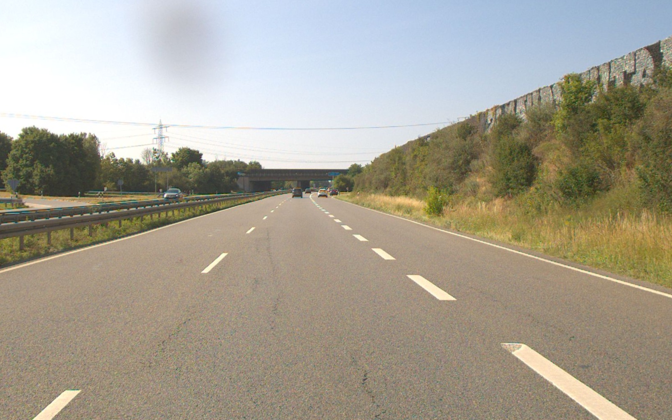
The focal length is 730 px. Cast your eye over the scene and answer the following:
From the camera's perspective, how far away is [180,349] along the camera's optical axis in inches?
276

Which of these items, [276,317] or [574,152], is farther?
[574,152]

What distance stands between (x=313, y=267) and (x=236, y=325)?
6.29 meters

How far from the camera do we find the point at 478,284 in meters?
12.2

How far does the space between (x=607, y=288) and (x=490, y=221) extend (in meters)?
16.0

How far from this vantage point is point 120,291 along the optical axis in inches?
434

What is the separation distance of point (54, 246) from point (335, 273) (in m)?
9.84

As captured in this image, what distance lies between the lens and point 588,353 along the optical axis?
7.02m

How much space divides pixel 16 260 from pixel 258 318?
911 cm

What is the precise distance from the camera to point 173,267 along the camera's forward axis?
47.1 feet

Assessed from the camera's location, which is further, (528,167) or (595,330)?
(528,167)

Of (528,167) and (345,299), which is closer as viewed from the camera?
(345,299)

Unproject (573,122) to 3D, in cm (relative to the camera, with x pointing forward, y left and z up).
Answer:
(3115, -1007, 357)

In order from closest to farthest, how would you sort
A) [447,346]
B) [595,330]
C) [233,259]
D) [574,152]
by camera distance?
[447,346]
[595,330]
[233,259]
[574,152]

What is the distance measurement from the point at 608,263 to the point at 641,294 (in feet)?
13.1

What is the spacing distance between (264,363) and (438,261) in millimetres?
10086

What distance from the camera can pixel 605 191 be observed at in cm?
2456

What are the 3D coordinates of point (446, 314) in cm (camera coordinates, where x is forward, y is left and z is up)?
(915, -136, -123)

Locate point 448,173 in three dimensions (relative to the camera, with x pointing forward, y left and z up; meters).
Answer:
(50.29, -7.72, 2.39)

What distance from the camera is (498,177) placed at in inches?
1452

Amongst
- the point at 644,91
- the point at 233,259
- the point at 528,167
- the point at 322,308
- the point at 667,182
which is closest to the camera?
the point at 322,308

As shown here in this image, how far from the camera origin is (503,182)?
36254 millimetres

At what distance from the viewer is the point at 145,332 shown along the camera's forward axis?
25.8 feet
